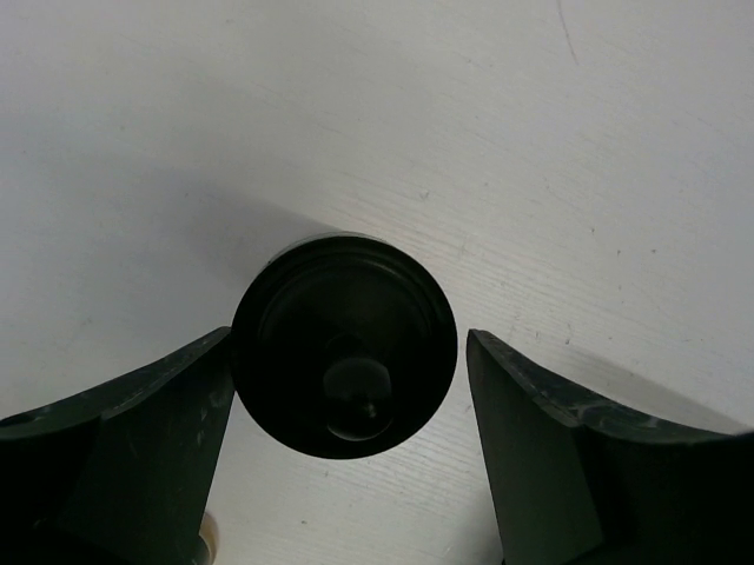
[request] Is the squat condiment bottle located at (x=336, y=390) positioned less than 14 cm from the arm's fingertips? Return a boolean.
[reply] True
